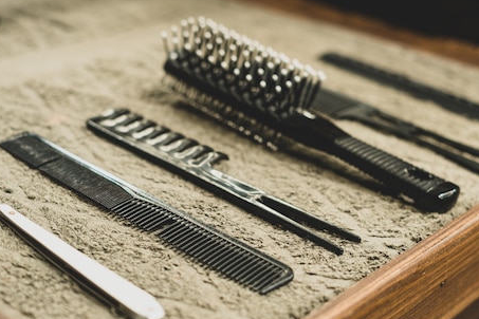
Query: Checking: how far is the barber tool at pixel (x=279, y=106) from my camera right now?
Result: 56.0 centimeters.
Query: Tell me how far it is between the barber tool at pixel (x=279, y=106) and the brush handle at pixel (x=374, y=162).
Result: 6.2 centimeters.
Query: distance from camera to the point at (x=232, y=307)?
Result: 44.9 centimeters.
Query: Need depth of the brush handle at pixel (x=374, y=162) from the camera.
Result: 53.5 centimeters.
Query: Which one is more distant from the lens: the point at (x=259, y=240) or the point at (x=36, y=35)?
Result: The point at (x=36, y=35).
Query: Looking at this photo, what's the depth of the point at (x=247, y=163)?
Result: 55.7 centimeters.
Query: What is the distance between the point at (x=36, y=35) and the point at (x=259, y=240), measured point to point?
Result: 28.4 centimeters.
